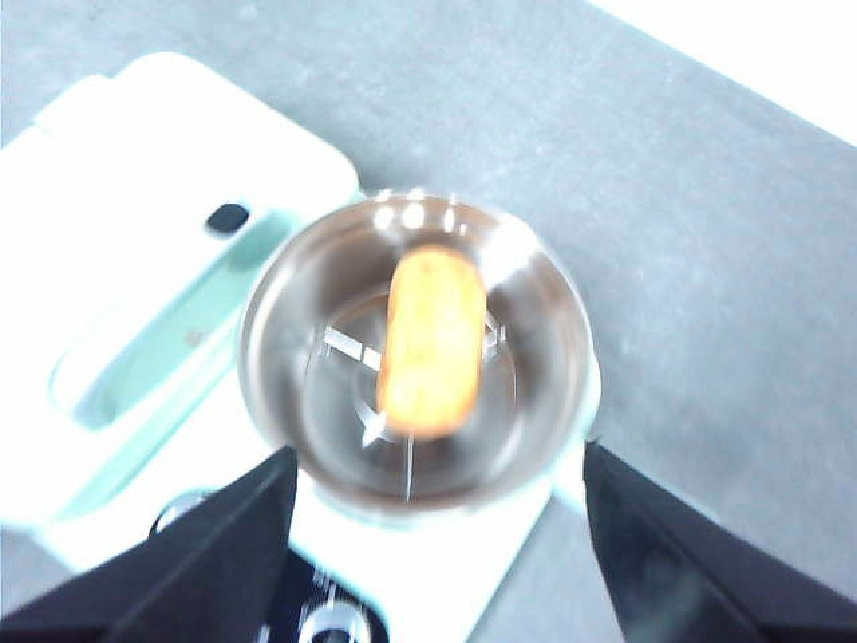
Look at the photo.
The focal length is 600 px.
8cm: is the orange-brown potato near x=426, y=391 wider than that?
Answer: nope
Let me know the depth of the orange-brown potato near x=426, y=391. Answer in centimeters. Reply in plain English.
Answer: Close to 26.2cm.
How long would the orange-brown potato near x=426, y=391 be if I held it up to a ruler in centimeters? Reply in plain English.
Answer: 9.3cm end to end.
